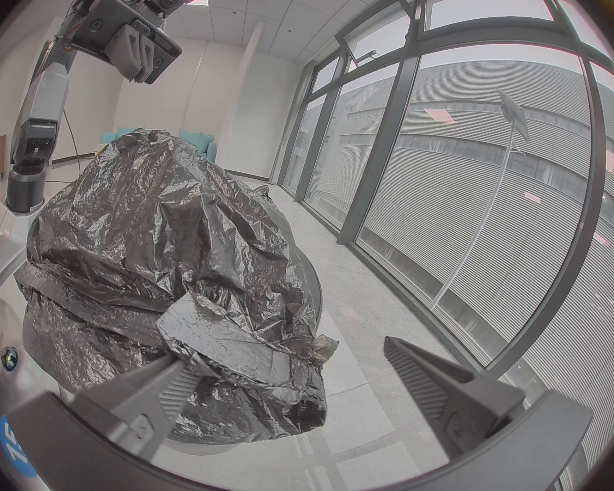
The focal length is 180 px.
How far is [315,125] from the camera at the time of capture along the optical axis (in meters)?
2.66

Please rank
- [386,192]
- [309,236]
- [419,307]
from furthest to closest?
[309,236]
[386,192]
[419,307]

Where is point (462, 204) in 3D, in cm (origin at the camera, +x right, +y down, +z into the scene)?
(91.9, -24.2, 87.5)

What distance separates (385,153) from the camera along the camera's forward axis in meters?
1.40

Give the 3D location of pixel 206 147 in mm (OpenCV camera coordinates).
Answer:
(-1893, -1885, 2955)

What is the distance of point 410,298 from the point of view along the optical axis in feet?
3.62

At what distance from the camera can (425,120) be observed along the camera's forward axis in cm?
108.3

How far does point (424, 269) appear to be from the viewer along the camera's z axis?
1082mm

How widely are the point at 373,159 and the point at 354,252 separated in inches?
32.20

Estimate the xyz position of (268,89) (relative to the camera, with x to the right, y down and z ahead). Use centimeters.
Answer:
(-74.8, -319.9, 299.3)

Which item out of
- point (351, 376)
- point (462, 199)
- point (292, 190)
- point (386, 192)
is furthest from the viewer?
point (292, 190)

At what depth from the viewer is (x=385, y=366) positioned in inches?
24.74

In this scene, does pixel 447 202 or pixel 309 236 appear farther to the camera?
pixel 309 236

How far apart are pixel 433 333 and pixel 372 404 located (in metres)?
0.68

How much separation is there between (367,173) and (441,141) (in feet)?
2.08

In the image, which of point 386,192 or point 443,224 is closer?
point 443,224

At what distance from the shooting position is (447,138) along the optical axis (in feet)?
3.10

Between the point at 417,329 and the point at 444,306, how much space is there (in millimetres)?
217

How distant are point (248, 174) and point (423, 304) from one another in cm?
393.6

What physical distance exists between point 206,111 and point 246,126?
87.1 cm

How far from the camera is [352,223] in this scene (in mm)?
1645

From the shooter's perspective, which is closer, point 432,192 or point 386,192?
point 432,192

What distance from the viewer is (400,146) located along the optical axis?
131.5 cm
